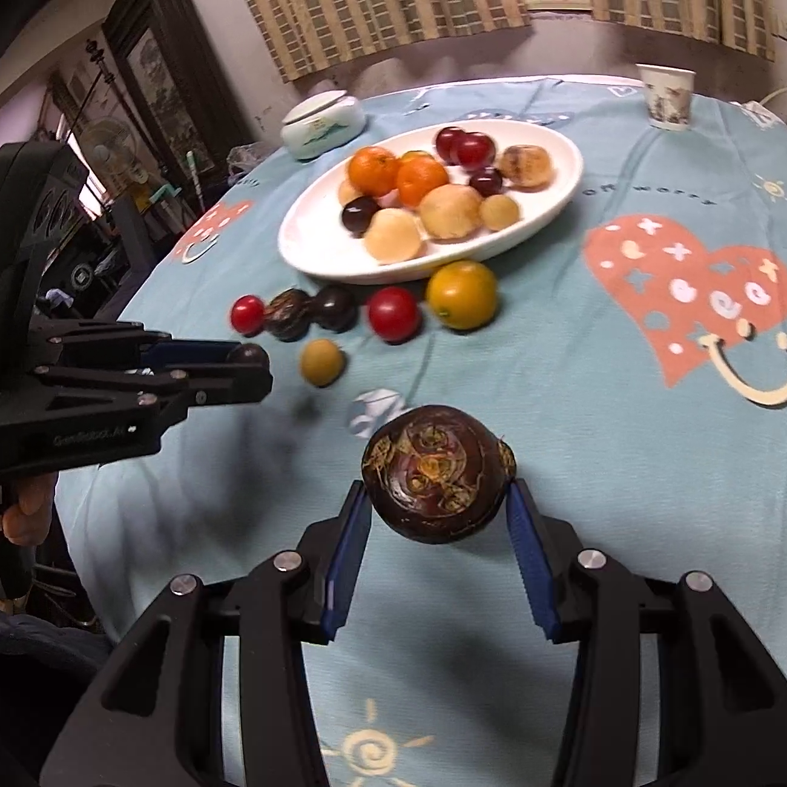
### Based on the photo, is the small tan-yellow round fruit at pixel column 323, row 362 narrow enough to grip with fingers that open to 1 centimeter?
No.

### Is the small tan-yellow round fruit at pixel column 323, row 362 down or up from the big orange at pixel column 421, row 173, going by the image?
Down.

### In the camera's frame, what displacement brings the white plate at pixel column 316, row 244 to where the small tan-yellow round fruit at pixel column 323, row 362 is? Give left/right, up/down and forward/back. Report lengths in centimetres.
3.9 centimeters right, 10.9 centimeters down and 8.2 centimeters back.

